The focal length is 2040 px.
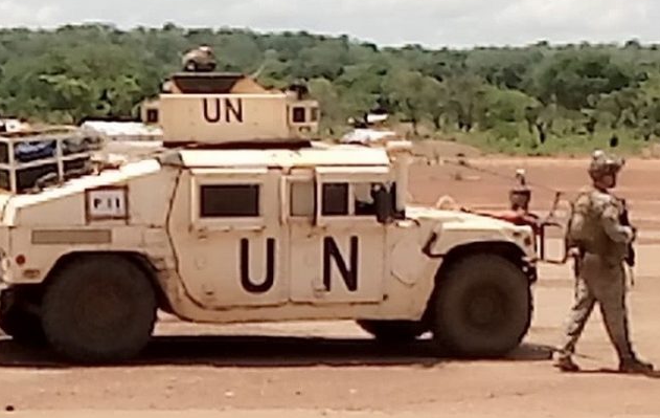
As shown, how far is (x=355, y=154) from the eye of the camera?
1774 cm

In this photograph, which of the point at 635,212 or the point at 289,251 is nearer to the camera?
the point at 289,251

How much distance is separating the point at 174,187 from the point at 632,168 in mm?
44567

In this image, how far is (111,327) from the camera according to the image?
17167 millimetres

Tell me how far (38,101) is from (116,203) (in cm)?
4944

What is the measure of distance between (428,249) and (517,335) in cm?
113

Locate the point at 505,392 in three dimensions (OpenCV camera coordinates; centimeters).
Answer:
(135, 140, 1565)

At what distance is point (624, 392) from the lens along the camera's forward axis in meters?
15.7

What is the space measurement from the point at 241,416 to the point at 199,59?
19.6ft

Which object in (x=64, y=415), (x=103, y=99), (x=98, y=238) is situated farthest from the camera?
(x=103, y=99)

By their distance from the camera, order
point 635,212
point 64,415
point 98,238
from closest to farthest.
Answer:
point 64,415, point 98,238, point 635,212

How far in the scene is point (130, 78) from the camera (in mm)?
65129

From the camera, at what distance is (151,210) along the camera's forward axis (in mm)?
17092

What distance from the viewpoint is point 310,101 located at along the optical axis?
1849 cm

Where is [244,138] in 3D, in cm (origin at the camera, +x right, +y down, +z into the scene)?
(-76, -62, 1819)

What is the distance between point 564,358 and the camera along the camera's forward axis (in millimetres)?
16890

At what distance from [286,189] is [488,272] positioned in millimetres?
2001

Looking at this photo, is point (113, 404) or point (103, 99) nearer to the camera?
point (113, 404)

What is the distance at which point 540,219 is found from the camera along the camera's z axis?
20081 mm

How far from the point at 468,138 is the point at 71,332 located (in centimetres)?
6343

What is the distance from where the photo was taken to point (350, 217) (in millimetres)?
17531

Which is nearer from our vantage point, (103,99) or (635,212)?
(635,212)

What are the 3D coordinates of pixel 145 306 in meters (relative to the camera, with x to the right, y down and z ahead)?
(-1.55, 0.82, 17.20)
